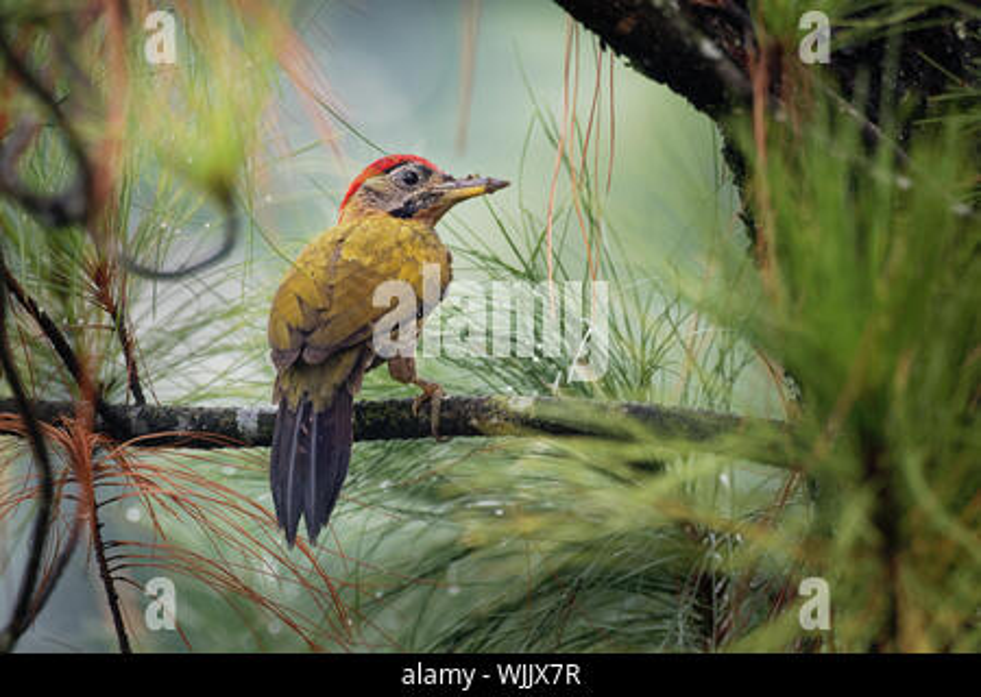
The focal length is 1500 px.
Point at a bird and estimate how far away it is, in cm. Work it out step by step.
Location: (347, 325)
Edges: (277, 521), (417, 155)
Size in pixels = sqrt((417 - 277)^2 + (521 - 155)^2) = 392 px
Real size ≈ 22.5 cm
Distance = focal length * real size / size in pixels = 1500 * 22.5 / 392 = 86.1 cm
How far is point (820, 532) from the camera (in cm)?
60.0
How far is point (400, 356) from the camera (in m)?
0.860
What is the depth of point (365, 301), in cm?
88.9
